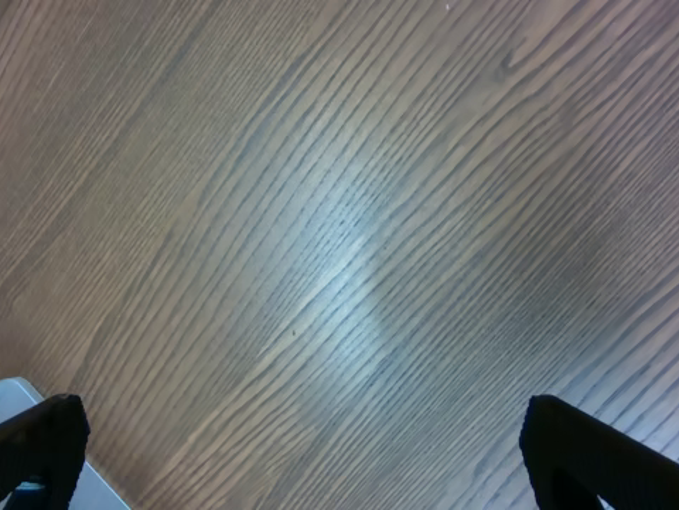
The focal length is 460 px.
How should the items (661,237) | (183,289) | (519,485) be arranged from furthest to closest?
(183,289) → (519,485) → (661,237)

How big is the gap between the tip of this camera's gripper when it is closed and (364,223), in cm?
24.8

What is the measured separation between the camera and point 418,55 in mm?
323

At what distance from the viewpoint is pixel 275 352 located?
0.349m

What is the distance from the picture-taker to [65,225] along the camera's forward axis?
0.376 metres

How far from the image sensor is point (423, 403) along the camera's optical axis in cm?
33.2

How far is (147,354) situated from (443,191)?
26.6cm

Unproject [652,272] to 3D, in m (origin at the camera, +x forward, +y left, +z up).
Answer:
(0.305, -0.196, -0.011)

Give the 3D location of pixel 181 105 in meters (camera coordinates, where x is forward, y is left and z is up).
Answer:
(0.354, 0.126, 0.119)

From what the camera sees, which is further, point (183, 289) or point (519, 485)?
point (183, 289)

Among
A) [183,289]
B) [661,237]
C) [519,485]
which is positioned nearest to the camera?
[661,237]

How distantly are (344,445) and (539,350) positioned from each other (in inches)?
6.02

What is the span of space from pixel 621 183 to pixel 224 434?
1.093ft

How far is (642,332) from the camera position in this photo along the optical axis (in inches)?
12.11

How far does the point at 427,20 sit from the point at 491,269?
0.580 feet

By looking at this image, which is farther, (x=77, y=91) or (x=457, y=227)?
(x=77, y=91)

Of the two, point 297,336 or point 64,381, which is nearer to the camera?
point 297,336

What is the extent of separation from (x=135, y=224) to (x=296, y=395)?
0.624 ft

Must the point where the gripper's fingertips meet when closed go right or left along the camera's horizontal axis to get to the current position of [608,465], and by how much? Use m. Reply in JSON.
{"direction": "right", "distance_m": 0.049}

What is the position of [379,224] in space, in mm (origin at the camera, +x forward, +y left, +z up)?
(332, -28, 22)

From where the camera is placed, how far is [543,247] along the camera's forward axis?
12.41 inches

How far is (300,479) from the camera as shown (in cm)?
35.0

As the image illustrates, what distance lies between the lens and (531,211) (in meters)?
0.315

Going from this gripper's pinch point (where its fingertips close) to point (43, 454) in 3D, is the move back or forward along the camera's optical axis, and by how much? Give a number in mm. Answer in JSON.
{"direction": "back", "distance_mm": 17}

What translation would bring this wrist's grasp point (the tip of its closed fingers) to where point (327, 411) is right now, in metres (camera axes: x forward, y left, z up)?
(0.249, 0.001, -0.082)

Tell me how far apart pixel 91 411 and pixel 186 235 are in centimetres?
17.9

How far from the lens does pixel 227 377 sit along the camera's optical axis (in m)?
0.356
